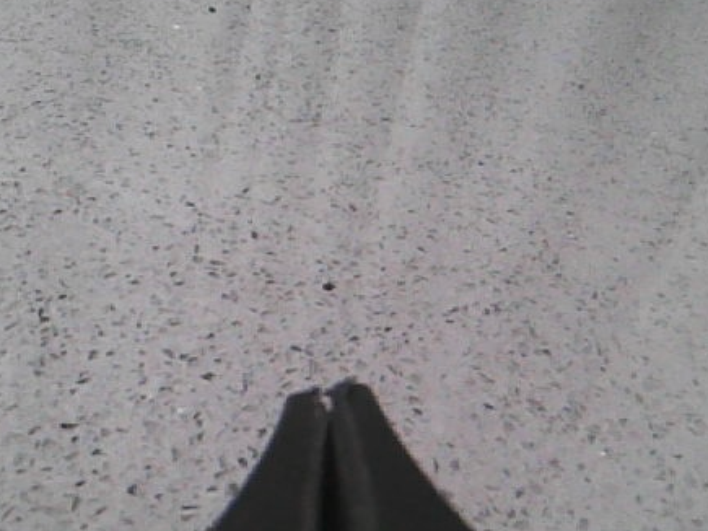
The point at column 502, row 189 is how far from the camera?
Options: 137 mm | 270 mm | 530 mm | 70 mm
270 mm
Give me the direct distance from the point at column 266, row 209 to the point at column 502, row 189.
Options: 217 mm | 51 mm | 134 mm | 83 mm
83 mm
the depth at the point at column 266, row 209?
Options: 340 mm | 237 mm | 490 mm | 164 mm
237 mm
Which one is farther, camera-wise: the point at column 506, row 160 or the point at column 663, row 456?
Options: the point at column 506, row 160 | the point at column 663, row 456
the point at column 506, row 160
